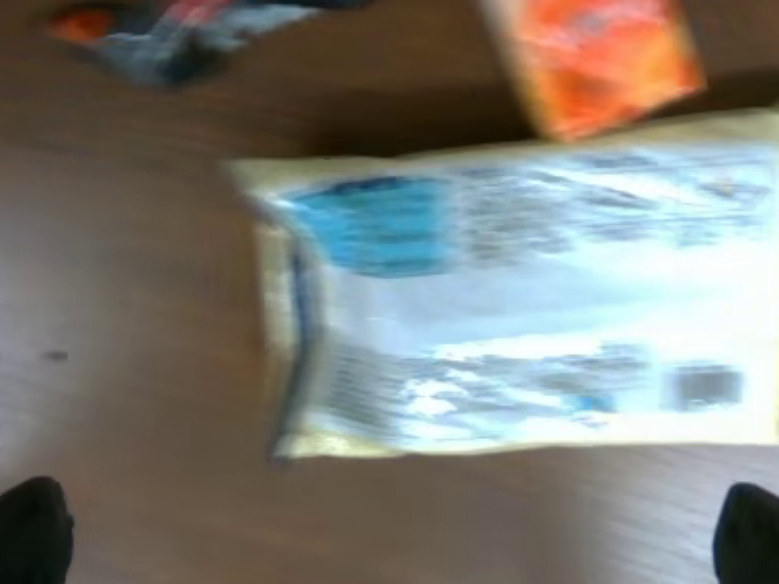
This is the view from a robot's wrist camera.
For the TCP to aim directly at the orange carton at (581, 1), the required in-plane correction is 6.3 centimetres right and 6.2 centimetres up.
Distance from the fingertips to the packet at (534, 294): 16.5 centimetres.
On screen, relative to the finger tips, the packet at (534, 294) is higher.
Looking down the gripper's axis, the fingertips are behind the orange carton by 16.8 centimetres.
